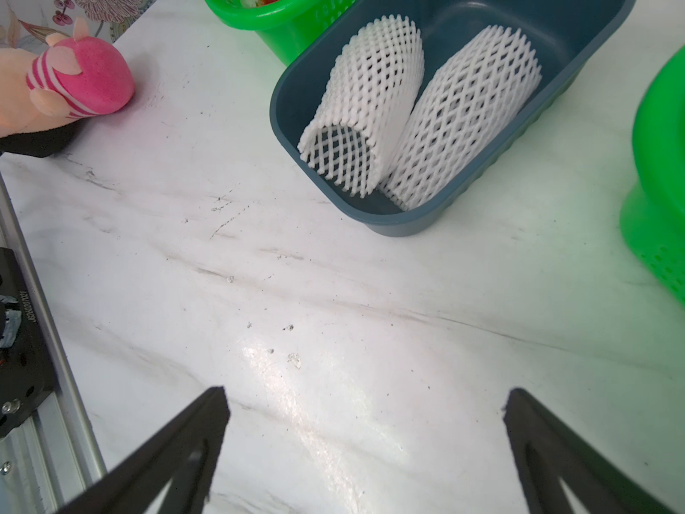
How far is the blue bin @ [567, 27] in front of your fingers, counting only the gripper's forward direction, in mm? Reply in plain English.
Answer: Ignoring sideways offset, the blue bin @ [567, 27] is ahead of the fingertips along the gripper's axis by 222 millimeters.
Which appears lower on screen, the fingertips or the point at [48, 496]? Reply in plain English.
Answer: The point at [48, 496] is lower in the image.
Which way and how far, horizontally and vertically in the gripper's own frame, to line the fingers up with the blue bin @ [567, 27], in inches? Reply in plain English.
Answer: In the gripper frame, pointing the fingers straight at the blue bin @ [567, 27] calls for a shift of 6.4 inches to the right and 5.2 inches up.
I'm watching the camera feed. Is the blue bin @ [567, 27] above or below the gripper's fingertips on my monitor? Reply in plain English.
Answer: In the image, the blue bin @ [567, 27] is above the gripper's fingertips.
